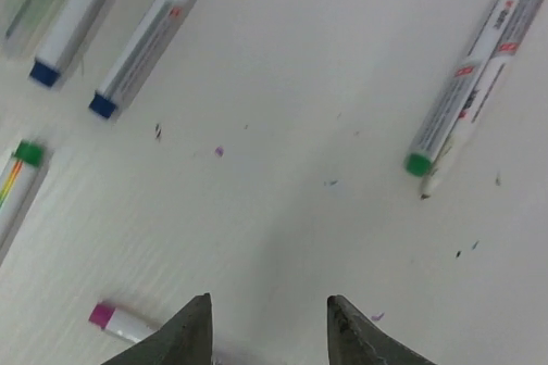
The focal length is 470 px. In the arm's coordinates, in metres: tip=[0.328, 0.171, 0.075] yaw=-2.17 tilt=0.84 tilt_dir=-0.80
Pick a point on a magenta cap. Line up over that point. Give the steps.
Magenta cap: at (101, 313)
Spot straight below the gripper: (239, 280)
Error right in the picture ~ -0.058 m
Error up in the picture ~ -0.012 m
Picture right, in the arm's axes = (cos(yaw), sin(yaw)) = (cos(-2.17), sin(-2.17)) = (-0.564, -0.826)
Picture up, in the arm's axes = (-sin(yaw), cos(yaw)) = (0.826, -0.564)
Move = error right * picture right + error up * picture up = -0.058 * (-0.564, -0.826) + (-0.012) * (0.826, -0.564) = (0.023, 0.055) m
New position = tip + move = (0.328, 0.171) + (0.023, 0.055) = (0.351, 0.226) m
Distance to move = sqrt(0.023**2 + 0.055**2) = 0.060 m
Lined up before the move (within 0.02 m)? 0.060 >= 0.02, so no
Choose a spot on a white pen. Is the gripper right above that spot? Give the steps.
White pen: at (450, 150)
Spot straight below the gripper: (239, 280)
Error right in the picture ~ 0.097 m
Error up in the picture ~ 0.059 m
Picture right, in the arm's axes = (cos(yaw), sin(yaw)) = (cos(-2.17), sin(-2.17)) = (-0.564, -0.826)
Picture up, in the arm's axes = (-sin(yaw), cos(yaw)) = (0.826, -0.564)
Move = error right * picture right + error up * picture up = 0.097 * (-0.564, -0.826) + 0.059 * (0.826, -0.564) = (-0.006, -0.113) m
New position = tip + move = (0.328, 0.171) + (-0.006, -0.113) = (0.322, 0.058) m
Distance to move = sqrt((-0.006)**2 + (-0.113)**2) = 0.113 m
Lined up (within 0.02 m)? 0.113 >= 0.02, so no
